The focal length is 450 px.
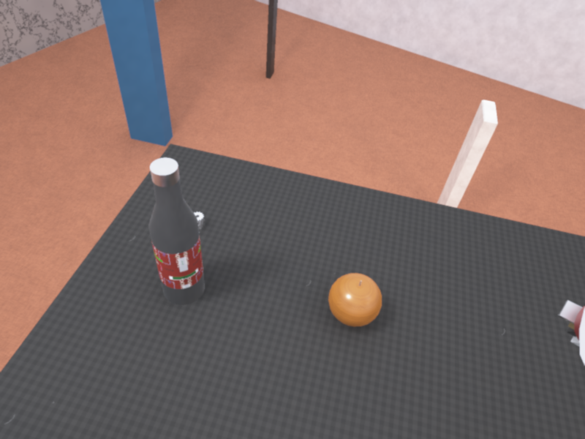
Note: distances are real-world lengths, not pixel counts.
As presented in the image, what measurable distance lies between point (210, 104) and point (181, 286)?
6.870ft

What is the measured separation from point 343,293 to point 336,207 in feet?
0.77

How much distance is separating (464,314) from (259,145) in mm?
1782

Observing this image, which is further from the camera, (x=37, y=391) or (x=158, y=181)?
(x=37, y=391)

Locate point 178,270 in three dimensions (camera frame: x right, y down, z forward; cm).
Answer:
(-14.8, 6.6, 58.2)

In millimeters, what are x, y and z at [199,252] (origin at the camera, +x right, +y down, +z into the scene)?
(-123, 44, 593)

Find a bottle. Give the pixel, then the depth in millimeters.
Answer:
(175, 236), 539 millimeters

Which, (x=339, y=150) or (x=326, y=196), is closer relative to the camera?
(x=326, y=196)

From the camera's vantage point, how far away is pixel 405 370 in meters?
0.60

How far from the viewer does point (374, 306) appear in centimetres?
59.9

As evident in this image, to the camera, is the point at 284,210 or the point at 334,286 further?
the point at 284,210

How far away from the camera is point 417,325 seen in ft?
2.12

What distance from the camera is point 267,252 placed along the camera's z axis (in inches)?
28.30

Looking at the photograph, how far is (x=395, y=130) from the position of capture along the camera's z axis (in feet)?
8.22

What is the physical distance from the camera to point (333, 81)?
2825mm

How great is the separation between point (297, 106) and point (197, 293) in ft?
6.91

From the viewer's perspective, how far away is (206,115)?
246.4 centimetres

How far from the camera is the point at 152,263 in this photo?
0.69 m
